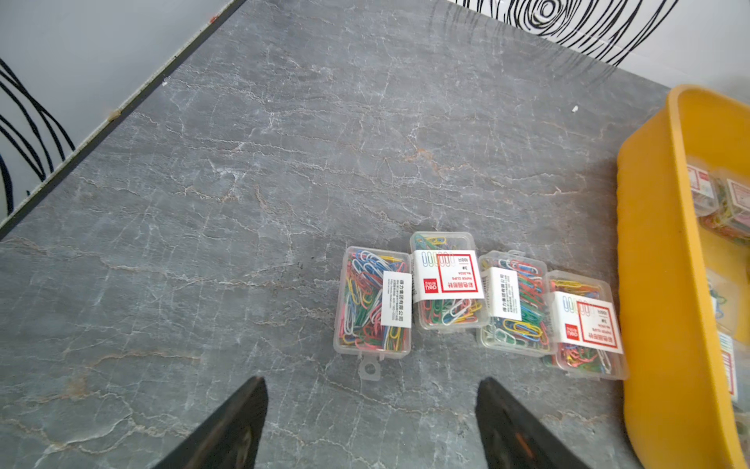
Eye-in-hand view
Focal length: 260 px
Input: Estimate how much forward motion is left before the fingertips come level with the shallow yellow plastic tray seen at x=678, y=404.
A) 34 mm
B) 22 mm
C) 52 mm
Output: A)
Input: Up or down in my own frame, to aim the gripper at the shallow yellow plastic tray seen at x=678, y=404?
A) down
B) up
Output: A)
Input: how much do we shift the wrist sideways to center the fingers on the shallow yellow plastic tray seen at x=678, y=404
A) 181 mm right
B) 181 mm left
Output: A)
